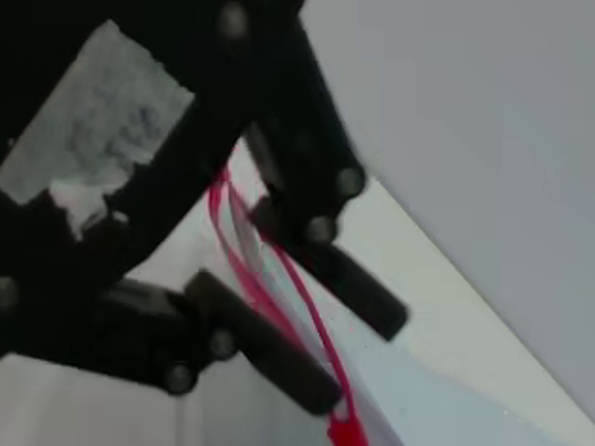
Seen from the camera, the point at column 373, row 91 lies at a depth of 506 mm.
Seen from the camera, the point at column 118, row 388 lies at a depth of 348 mm.
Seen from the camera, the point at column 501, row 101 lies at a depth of 457 mm.
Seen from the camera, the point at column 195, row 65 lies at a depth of 133 mm.
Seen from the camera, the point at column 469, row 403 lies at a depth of 421 mm.
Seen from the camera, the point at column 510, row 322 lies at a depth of 474 mm.
